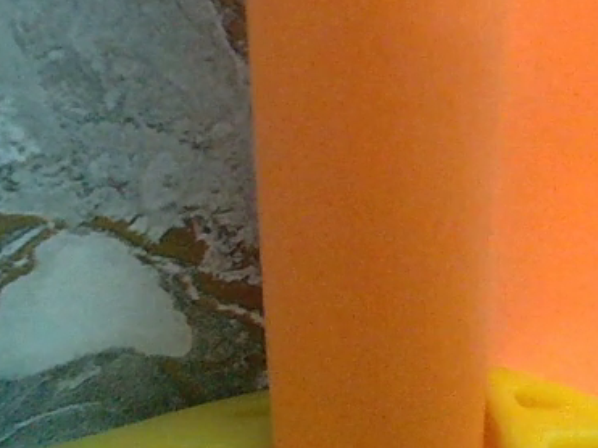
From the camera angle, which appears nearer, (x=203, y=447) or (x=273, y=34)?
(x=273, y=34)

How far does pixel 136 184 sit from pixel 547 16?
0.174 ft

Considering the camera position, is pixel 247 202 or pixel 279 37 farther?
pixel 247 202

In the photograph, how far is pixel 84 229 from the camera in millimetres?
71

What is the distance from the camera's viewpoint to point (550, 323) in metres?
0.098

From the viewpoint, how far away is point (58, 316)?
0.074 meters

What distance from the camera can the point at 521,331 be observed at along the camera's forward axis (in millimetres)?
98

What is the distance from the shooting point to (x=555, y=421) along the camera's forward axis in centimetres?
7.1

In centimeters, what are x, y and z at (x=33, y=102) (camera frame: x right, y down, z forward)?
(-2.6, -1.2, 6.3)

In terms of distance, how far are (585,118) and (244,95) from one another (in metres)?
0.048

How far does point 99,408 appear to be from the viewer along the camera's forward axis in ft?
0.265

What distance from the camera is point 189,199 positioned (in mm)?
73

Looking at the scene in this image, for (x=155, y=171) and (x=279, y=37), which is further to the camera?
(x=155, y=171)

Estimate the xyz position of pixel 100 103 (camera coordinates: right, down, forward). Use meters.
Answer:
(-0.020, -0.012, 0.065)

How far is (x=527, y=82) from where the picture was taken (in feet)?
0.255

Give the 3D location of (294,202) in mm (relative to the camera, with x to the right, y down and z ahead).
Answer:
(0, -2, 51)

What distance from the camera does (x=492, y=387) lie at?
0.264 feet

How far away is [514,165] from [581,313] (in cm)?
3.3

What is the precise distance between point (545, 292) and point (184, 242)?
5.5 centimetres

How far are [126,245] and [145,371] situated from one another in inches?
0.68

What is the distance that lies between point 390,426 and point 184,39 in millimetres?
42
